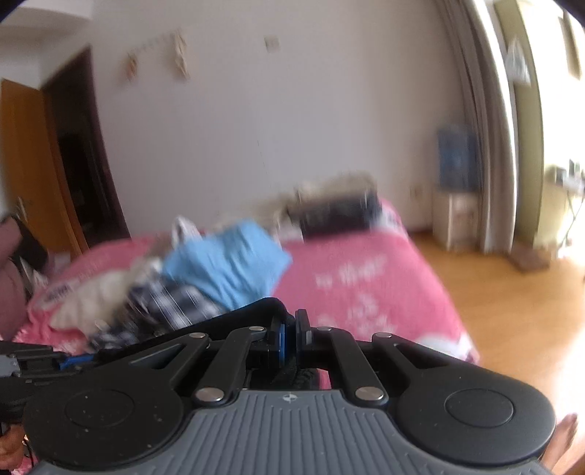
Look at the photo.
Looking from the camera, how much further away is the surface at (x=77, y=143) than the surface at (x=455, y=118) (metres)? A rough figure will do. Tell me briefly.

Approximately 0.4 m.

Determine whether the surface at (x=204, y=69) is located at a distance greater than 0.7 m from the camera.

yes

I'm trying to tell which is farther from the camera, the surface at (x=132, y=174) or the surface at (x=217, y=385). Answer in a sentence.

The surface at (x=132, y=174), it's more distant.

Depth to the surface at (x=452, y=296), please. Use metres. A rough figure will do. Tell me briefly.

Close to 1.1 m.

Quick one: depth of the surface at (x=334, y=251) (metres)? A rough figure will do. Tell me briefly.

About 0.7 m from the camera.

